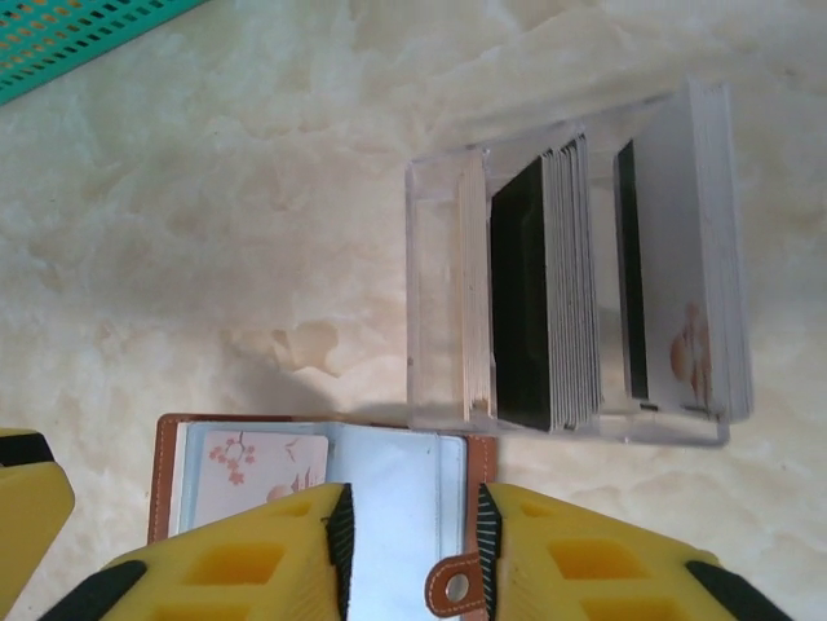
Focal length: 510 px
gripper-frame in-plane end effector move to the green basket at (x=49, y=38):
Left 0.22 m, up 0.09 m.
the card at (x=251, y=468) side relative to gripper (left/right):
Left.
axial distance tip to the card at (x=251, y=468):
0.10 m.
